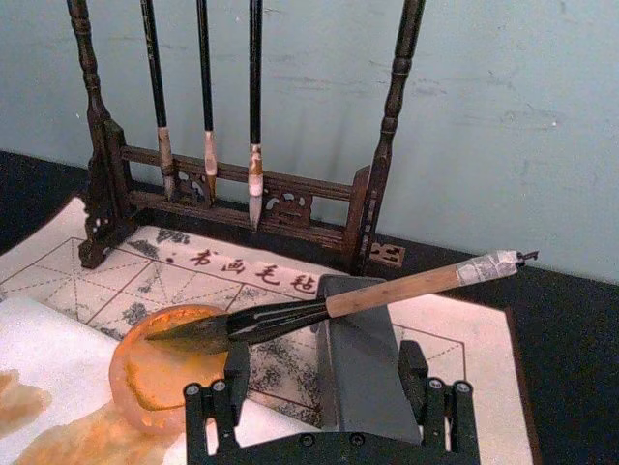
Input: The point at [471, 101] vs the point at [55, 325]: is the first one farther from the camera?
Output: Yes.
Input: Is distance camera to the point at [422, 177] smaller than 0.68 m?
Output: Yes.
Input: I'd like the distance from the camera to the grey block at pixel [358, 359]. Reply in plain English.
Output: I'd say 0.224 m.
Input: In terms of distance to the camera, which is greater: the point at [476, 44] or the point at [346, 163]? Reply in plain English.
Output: The point at [346, 163] is the more distant one.
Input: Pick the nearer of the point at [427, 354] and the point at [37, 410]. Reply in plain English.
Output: That would be the point at [37, 410].
